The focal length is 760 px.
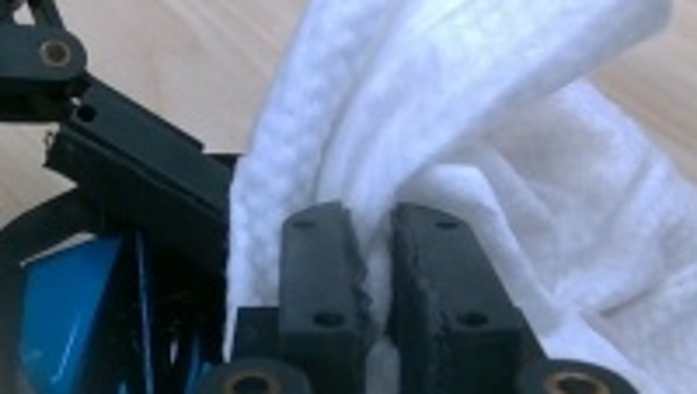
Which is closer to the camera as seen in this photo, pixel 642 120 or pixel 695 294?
pixel 695 294

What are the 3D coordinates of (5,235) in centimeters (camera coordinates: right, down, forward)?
(-6.4, 0.7, 13.7)

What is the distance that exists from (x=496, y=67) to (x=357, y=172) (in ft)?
0.071

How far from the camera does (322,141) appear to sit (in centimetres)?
9.7

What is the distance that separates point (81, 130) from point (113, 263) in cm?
3.2

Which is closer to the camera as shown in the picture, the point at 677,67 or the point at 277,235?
the point at 277,235

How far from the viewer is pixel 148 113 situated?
0.405 feet

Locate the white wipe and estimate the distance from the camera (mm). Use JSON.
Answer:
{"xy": [475, 29], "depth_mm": 97}

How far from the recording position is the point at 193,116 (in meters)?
0.201

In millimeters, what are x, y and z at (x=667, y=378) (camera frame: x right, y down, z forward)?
(55, 31, 133)

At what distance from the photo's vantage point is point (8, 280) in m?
0.138

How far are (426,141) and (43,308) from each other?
83 mm

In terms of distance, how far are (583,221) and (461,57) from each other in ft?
0.107

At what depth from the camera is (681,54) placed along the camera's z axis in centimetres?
19.1

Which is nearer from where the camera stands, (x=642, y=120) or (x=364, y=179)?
(x=364, y=179)

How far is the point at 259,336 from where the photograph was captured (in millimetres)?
76

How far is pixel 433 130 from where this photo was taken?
0.093 meters

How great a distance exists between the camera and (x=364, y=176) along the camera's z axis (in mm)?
94
